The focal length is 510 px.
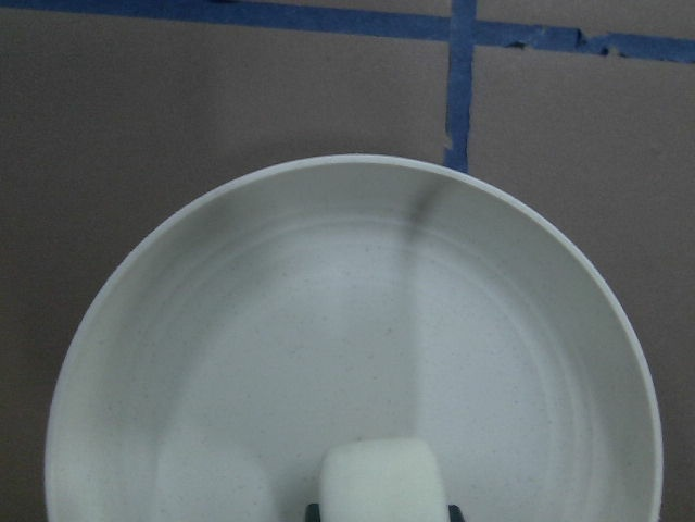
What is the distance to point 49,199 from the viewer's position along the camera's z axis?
193 millimetres

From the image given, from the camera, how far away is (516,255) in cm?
18.4

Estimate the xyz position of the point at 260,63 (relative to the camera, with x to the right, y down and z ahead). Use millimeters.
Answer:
(-35, -79, 199)

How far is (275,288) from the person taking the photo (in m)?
0.19

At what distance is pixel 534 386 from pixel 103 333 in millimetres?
156

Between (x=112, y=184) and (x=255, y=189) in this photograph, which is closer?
(x=255, y=189)

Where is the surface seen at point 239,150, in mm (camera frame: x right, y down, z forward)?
(-42, -44, 197)

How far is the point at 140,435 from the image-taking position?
0.592 ft

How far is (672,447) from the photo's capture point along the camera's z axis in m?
0.20

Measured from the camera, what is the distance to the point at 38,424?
19.0 centimetres

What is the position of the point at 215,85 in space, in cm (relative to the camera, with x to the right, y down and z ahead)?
(-5.2, -7.0, 19.8)

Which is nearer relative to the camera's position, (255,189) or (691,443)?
(255,189)

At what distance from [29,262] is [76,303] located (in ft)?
0.08

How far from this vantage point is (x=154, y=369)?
18.2cm

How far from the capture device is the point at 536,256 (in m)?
0.18

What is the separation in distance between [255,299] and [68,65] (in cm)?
11.7

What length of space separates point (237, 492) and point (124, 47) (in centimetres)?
17.5

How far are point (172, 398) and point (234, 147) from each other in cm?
9.7

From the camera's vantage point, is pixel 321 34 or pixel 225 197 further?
pixel 321 34

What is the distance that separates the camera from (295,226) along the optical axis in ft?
0.61

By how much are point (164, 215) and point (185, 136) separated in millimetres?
32
